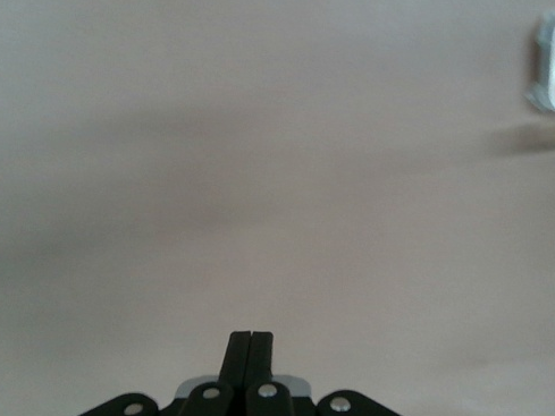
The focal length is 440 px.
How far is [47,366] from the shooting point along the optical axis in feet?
1.88

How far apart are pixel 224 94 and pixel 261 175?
3.79 inches

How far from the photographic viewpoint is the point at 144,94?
1.473ft

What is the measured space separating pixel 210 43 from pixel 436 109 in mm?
248

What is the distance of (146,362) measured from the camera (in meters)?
0.58

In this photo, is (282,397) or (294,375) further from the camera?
(294,375)

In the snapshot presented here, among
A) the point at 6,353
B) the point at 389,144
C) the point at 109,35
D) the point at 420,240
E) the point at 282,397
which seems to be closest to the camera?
the point at 282,397

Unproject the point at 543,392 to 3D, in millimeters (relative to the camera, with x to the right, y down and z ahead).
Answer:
(378, 263, 630)

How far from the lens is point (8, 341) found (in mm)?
557

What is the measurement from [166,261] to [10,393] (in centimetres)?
29.5

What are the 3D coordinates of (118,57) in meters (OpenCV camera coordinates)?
(-0.159, -0.152, 0.434)

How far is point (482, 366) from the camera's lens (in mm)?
607

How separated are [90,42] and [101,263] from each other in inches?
9.80

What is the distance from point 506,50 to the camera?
44.8 cm

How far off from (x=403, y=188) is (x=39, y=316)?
467mm

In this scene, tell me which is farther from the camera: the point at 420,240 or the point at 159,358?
the point at 159,358

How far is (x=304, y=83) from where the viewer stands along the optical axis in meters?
0.45

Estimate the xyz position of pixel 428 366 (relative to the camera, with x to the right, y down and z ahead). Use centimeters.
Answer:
(20.5, 21.5, 60.2)

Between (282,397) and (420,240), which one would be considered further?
(420,240)

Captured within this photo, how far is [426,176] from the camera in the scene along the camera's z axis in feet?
1.63

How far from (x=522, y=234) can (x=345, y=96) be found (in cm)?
28.0

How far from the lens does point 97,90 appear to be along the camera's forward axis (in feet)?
1.46

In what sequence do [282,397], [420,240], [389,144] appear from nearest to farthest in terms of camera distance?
[282,397]
[389,144]
[420,240]
